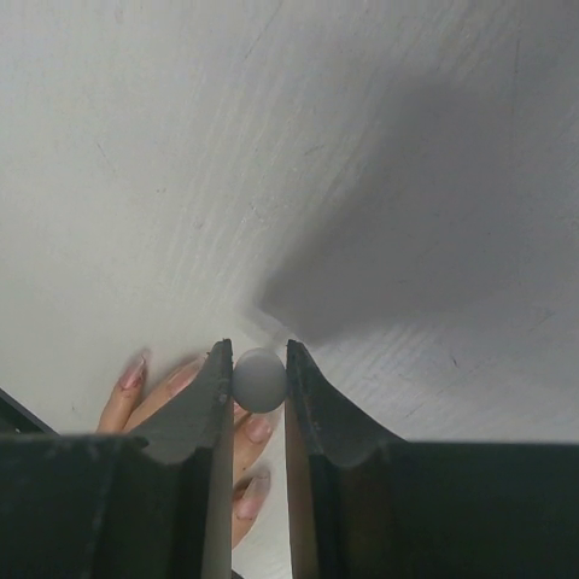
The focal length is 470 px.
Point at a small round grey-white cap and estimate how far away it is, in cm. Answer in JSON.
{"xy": [258, 386], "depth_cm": 12.5}
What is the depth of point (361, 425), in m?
0.082
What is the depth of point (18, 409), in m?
0.310
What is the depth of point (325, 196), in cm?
12.2
